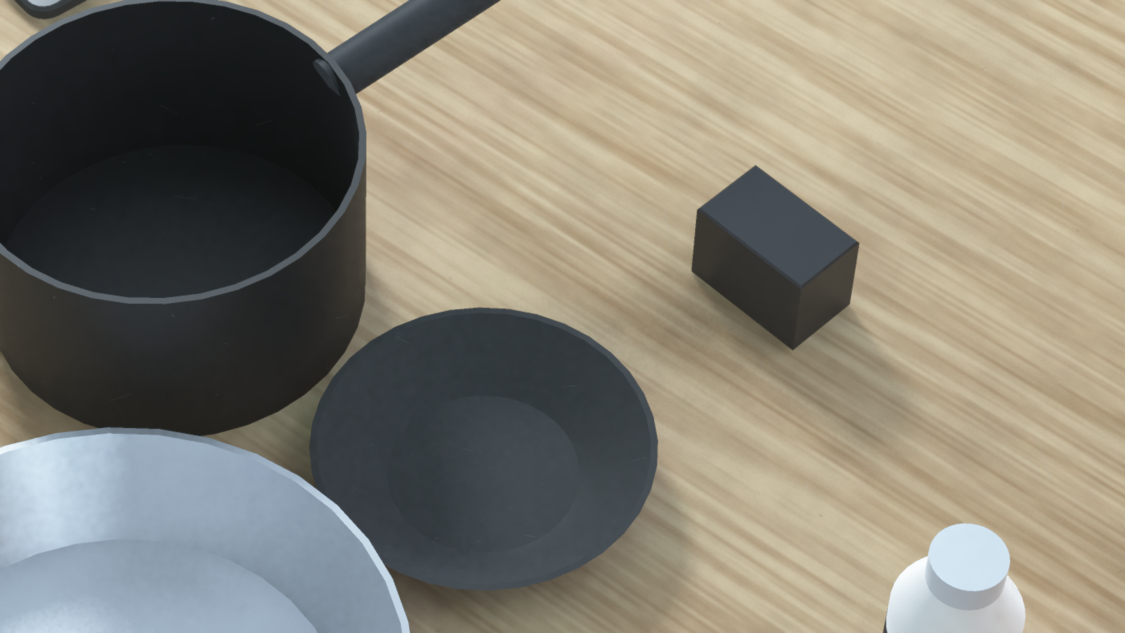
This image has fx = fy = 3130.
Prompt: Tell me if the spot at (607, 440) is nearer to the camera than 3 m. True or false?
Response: true

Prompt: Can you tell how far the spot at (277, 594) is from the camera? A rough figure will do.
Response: 1.3 m

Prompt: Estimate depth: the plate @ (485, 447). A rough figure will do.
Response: 1.3 m

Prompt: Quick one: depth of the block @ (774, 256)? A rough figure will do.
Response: 1.3 m

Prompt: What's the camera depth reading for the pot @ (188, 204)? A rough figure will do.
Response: 1.4 m

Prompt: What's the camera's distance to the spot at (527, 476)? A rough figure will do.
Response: 1.3 m

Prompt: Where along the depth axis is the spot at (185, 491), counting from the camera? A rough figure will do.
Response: 1.3 m

